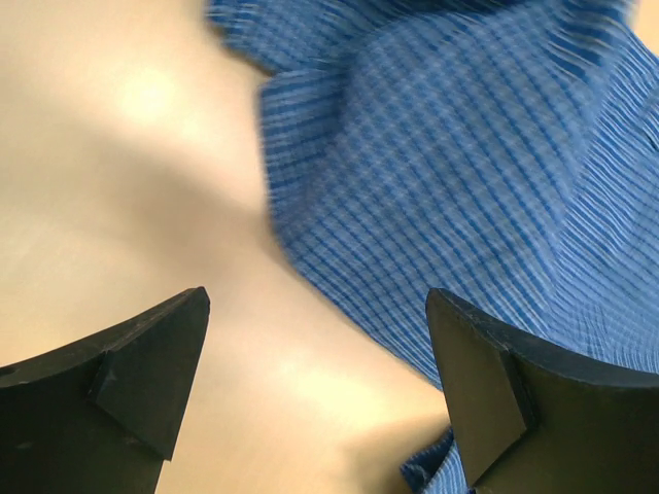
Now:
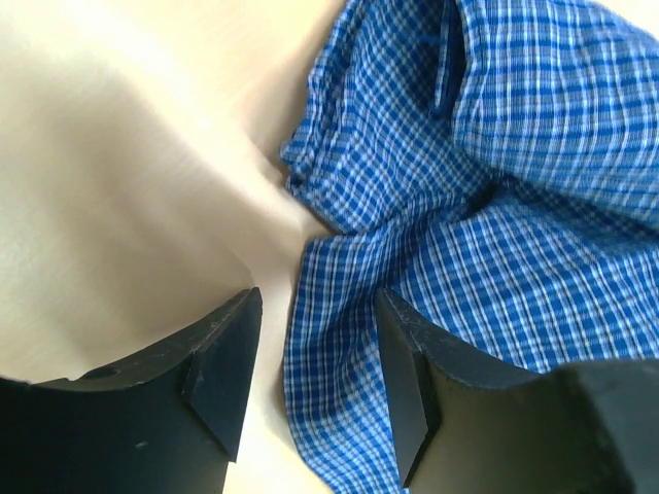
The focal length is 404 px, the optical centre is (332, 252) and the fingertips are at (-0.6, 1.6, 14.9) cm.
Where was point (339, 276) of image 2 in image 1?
[287, 108]
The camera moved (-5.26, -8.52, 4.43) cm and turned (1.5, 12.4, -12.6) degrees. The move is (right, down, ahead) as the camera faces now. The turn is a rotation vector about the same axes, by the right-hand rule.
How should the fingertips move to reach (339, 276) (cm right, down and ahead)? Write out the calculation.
In image 1: (287, 108)
Lens distortion: small
Corrected for the turn = (287, 108) rotated by (-1.5, -12.4, 12.6) degrees = (230, 98)
Disparity in y = 98 - 276 = -178 px
Pixels from centre = 98 - 252 = -154 px
Depth = (focal length * move down - pixels from centre * move ahead) / disparity = (404 * (-8.52) - (-154) * 4.43) / (-178) = (-3442.08 - (-682.22)) / (-178) = -2759.86 / (-178) = 15.5 cm
Right of the camera = (x - centre x) * depth / focal length = (339 - 332) * 15.5 / 404 = 0.3 cm
Down from the camera = (y - centre y) * depth / focal length = (276 - 252) * 15.5 / 404 = 0.9 cm
Offset = (right, down, depth) - fingertips = (0.3, 0.9, 15.5) - (-0.6, 1.6, 14.9) = (0.9, -0.7, 0.6) cm
Between the fingers? maybe
